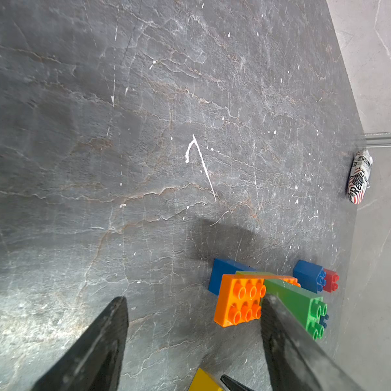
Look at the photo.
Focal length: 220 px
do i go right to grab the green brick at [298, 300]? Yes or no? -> yes
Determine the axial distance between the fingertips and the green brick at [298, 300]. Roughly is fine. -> 5 cm
